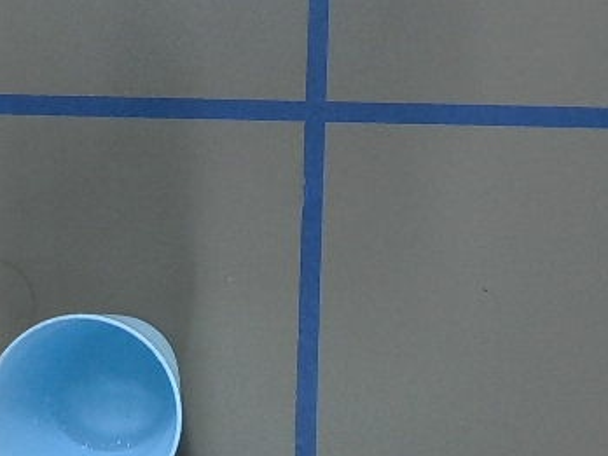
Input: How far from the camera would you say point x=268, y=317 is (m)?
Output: 0.391 m
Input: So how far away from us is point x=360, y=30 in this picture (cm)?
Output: 39.1 cm
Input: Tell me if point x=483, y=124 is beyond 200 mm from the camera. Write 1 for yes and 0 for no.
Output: 1
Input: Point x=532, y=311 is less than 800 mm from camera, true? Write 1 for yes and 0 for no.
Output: 1
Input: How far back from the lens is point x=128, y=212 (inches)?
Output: 15.3 in
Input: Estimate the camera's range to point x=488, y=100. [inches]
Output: 15.5 in
